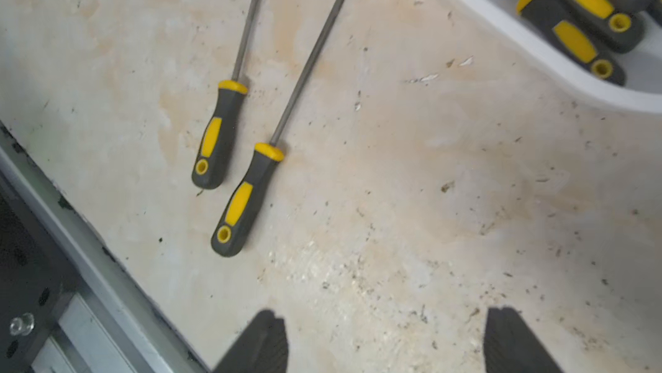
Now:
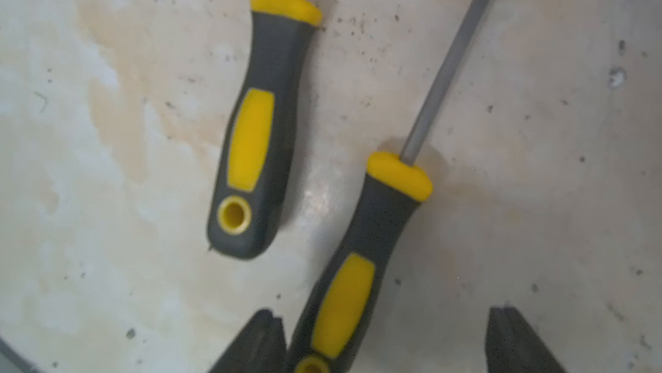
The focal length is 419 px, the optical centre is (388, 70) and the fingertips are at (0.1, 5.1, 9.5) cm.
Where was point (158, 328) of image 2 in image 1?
[172, 236]
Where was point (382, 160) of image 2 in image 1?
[262, 144]
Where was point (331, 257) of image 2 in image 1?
[238, 184]
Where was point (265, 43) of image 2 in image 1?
[221, 99]
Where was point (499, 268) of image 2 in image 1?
[312, 195]
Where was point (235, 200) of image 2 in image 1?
[202, 161]
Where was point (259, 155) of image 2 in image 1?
[213, 143]
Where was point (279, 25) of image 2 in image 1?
[227, 92]
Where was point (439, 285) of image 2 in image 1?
[288, 205]
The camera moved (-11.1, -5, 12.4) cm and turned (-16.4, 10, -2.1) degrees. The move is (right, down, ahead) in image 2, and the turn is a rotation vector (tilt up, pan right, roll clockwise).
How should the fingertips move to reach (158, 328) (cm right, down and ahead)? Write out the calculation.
Same point in image 1: (172, 236)
Lens distortion: small
With the camera's turn undone = (172, 236) rotated by (16.4, -10, 2.1) degrees = (85, 109)
Parallax in y = 109 - 328 = -219 px
Pixels from centre = 109 - 70 = 39 px
Depth = (focal length × move down - pixels from centre × move ahead) / parallax = (419 × (-5) - 39 × 12.4) / (-219) = (-2095 - 483.6) / (-219) = -2578.6 / (-219) = 11.8 cm
Right of the camera ≈ -6.5 cm
Down from the camera ≈ 6.8 cm
From the fingertips = (right, down, depth) - fingertips = (-6.5, 6.8, 11.8) - (0.1, 5.1, 9.5) = (-6.6, 1.7, 2.3) cm
If I closed now, would that point be between the fingertips? no
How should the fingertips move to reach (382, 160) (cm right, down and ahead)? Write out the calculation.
Same point in image 1: (262, 144)
Lens distortion: small
With the camera's turn undone = (262, 144) rotated by (16.4, -10, 2.1) degrees = (177, 17)
Parallax in x = 177 - 382 = -205 px
Pixels from centre = 177 - 388 = -211 px
Depth = (focal length × move right - pixels from centre × move ahead) / parallax = (419 × (-11.1) - (-211) × 12.4) / (-205) = (-4650.9 - (-2616.4)) / (-205) = -2034.5 / (-205) = 9.9 cm
Right of the camera = (x - centre x) × depth / focal length = (382 - 388) × 9.9 / 419 = -0.1 cm
Down from the camera = (y - centre y) × depth / focal length = (160 - 70) × 9.9 / 419 = 2.1 cm
From the fingertips = (right, down, depth) - fingertips = (-0.1, 2.1, 9.9) - (0.1, 5.1, 9.5) = (-0.2, -3.0, 0.4) cm
If I closed now, would that point be between the fingertips? no
